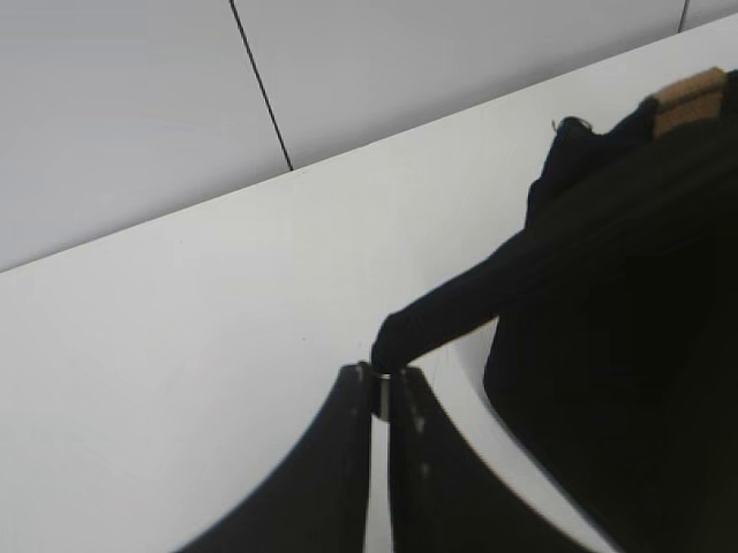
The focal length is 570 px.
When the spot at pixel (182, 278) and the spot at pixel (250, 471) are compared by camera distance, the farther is the spot at pixel (182, 278).
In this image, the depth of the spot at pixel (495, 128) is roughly 44.9 cm.
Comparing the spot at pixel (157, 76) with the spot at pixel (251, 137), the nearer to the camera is the spot at pixel (157, 76).
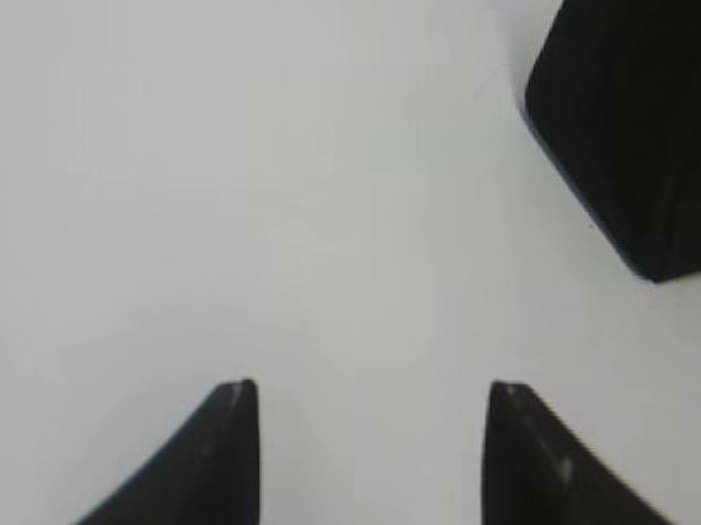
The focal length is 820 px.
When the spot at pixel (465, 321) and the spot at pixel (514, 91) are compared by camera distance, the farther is the spot at pixel (514, 91).
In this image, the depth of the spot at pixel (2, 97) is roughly 49.8 cm.
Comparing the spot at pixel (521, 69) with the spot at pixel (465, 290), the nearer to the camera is the spot at pixel (465, 290).
